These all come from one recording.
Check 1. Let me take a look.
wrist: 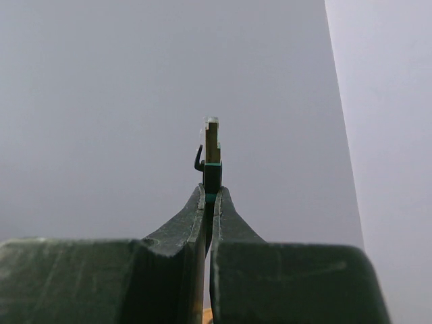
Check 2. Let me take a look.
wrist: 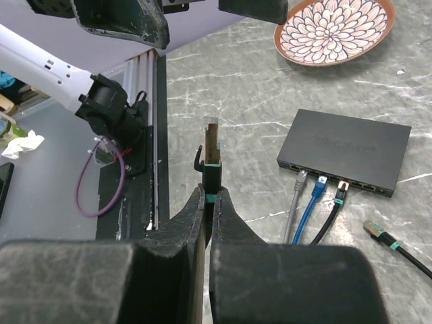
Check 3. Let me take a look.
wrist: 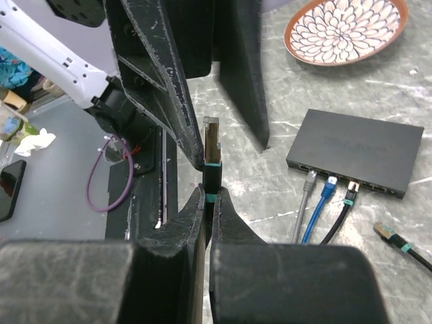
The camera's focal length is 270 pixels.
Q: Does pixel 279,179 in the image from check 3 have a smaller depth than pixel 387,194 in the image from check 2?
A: Nope
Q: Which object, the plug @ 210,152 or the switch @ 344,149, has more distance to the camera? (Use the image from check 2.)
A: The switch
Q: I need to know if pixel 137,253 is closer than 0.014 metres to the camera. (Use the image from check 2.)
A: Nope
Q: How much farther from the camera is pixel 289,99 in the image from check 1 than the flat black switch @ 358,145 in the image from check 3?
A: 0.323 metres
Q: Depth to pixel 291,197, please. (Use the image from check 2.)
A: Around 0.396 metres
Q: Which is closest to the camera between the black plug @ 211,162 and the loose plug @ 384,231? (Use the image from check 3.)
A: The black plug
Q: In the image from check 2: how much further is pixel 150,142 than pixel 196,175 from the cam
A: Around 0.081 metres
